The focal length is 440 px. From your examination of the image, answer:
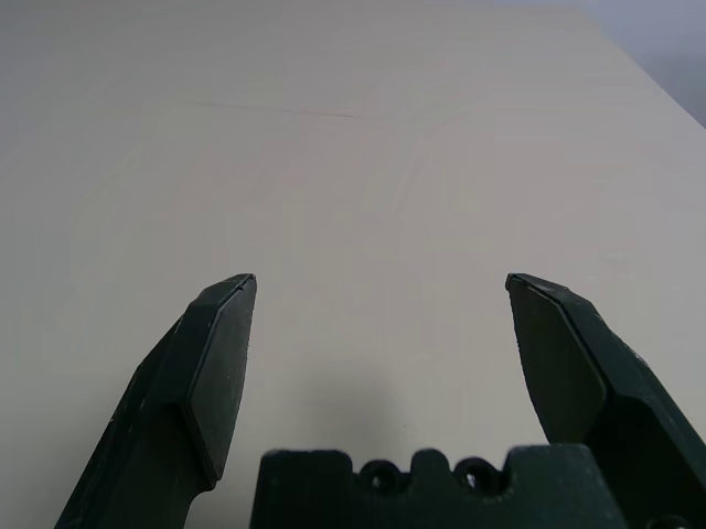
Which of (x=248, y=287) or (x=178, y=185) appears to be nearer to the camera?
(x=248, y=287)

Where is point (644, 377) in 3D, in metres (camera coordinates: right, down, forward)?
(0.055, 0.021, 0.077)

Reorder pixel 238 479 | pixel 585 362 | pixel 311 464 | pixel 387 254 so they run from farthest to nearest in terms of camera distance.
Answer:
pixel 387 254 → pixel 238 479 → pixel 585 362 → pixel 311 464

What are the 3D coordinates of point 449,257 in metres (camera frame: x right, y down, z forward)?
(0.060, -0.003, 0.242)

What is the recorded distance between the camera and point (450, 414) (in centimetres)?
17.7

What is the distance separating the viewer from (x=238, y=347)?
0.105m

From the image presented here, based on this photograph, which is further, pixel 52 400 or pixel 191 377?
pixel 52 400

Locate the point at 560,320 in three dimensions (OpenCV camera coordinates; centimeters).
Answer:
(4.8, 1.3, 9.3)

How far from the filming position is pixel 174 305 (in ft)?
0.709

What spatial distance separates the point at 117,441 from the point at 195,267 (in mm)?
176

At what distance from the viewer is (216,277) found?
229 millimetres

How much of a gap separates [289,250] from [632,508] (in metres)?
0.195

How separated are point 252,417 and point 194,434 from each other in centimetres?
10.4

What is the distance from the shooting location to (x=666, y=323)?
0.211m

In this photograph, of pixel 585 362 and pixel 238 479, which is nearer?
pixel 585 362

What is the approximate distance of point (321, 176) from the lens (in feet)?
0.972

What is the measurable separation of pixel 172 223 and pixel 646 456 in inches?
9.85

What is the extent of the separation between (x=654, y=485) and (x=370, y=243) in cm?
18.9

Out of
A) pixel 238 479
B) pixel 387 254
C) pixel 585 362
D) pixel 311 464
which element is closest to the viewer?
pixel 311 464

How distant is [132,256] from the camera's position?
0.790 feet

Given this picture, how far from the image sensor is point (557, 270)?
9.30 inches

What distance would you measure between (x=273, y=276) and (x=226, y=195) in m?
0.080

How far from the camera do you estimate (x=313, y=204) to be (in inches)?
10.79
